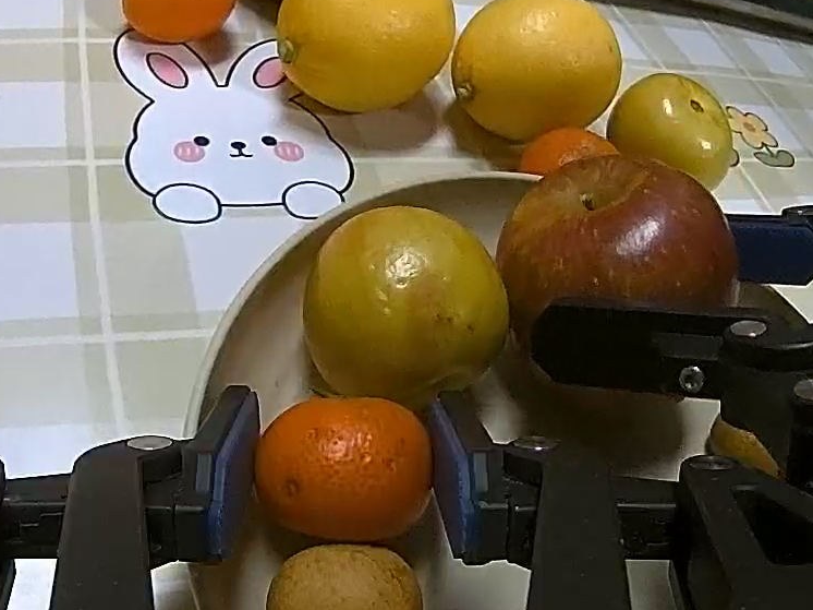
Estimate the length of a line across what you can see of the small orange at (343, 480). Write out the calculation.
Actual size ≈ 2.5 cm
Edges: (343, 398), (343, 541)
Size in the image = 541 - 398 = 143 px
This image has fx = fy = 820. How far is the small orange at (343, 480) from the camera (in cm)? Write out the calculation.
Depth = focal length · actual size / size in the image = 820 · 2.5 / 143 = 14.3 cm
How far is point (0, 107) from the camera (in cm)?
23.8
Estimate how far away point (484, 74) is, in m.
0.263
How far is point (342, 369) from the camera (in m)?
0.168
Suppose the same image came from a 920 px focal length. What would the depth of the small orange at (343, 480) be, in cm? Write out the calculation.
Depth = focal length · actual size / size in the image = 920 · 2.5 / 143 = 16.1 cm
